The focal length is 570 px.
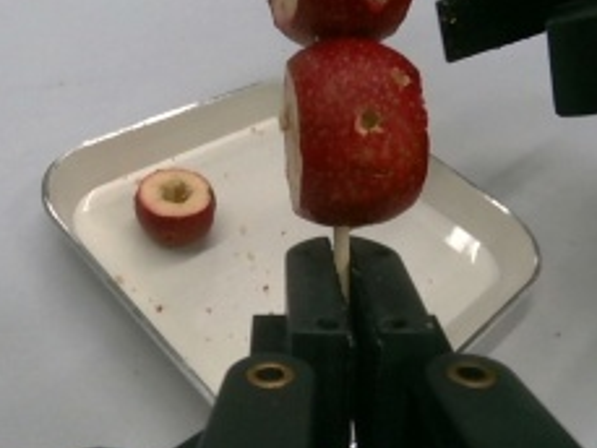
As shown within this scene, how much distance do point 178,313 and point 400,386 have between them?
5.09 inches

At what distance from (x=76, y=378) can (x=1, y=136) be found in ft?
0.41

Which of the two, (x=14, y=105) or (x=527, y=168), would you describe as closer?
(x=14, y=105)

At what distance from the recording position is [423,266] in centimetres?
22.8

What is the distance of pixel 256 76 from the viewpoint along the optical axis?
310mm

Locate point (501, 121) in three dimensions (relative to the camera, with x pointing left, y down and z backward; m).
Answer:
(-0.115, -0.058, -0.328)

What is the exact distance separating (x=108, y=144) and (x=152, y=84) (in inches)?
2.98

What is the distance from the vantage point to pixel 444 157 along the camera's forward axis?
29.2 centimetres

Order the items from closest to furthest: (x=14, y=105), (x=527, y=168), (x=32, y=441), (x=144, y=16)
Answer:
(x=32, y=441) < (x=14, y=105) < (x=527, y=168) < (x=144, y=16)

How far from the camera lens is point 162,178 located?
0.682 feet

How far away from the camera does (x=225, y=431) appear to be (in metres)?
0.06

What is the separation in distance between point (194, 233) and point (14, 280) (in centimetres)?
6.3

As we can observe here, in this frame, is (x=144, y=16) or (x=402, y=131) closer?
(x=402, y=131)

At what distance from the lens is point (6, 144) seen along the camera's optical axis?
23.5 cm

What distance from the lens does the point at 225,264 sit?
208 mm

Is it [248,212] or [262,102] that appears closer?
[248,212]

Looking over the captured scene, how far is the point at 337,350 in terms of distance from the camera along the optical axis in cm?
7.7

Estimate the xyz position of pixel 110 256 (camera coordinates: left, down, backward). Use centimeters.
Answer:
(6.7, 1.2, -20.1)

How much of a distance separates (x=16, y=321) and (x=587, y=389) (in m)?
0.20

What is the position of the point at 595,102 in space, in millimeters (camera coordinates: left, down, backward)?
(-67, -27, -132)

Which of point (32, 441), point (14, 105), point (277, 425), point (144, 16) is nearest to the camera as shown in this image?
point (277, 425)

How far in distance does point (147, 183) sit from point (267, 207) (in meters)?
0.05

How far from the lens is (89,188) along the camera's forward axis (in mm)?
219
